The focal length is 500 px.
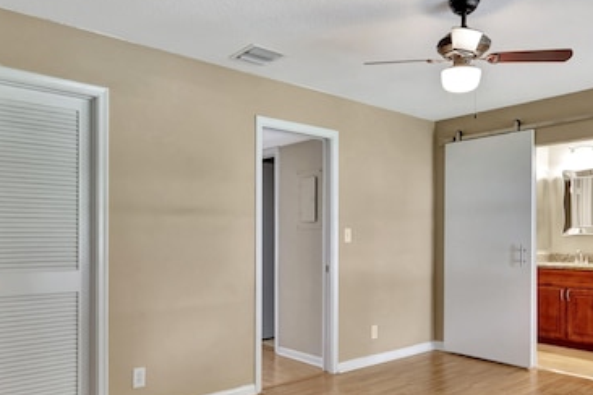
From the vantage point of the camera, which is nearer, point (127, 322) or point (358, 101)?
point (127, 322)

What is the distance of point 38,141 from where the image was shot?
2959 mm

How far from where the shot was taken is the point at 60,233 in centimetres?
300

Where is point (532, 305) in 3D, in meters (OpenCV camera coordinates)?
(2.15, 0.99, 4.45)

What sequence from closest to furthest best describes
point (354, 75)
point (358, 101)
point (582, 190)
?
point (354, 75) → point (358, 101) → point (582, 190)

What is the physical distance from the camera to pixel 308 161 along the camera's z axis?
4.92m

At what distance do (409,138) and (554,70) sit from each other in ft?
5.29

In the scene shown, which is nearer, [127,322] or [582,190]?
[127,322]

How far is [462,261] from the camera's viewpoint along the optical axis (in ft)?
16.5

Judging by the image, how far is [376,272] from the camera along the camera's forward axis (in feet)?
15.6

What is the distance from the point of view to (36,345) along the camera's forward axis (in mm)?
2855

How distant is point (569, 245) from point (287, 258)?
3406mm

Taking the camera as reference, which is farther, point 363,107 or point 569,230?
point 569,230

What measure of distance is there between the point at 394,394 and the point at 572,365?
209 centimetres

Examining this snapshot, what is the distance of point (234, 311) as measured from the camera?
3672 millimetres

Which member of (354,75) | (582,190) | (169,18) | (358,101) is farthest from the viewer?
(582,190)

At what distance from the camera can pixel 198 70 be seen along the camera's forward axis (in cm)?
362

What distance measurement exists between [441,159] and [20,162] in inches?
158

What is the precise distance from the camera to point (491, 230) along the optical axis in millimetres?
4802

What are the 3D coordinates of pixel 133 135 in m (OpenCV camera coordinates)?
(-1.05, -0.39, 3.26)

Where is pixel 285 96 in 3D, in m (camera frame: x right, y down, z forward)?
(-0.08, -0.81, 4.14)

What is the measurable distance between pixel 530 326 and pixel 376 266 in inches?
58.8

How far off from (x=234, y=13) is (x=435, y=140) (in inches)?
125
